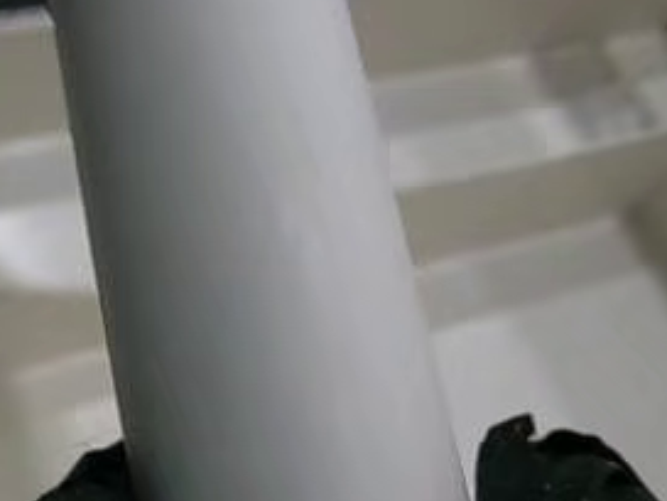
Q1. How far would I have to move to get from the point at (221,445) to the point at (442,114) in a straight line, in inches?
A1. 6.1 in

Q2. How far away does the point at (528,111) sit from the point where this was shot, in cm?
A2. 23.3 cm

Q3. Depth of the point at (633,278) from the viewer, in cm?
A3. 21.2 cm

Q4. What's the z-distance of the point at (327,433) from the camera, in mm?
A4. 81 mm

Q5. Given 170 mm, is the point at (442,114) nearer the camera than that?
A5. no

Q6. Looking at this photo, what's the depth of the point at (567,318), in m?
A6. 0.201 m

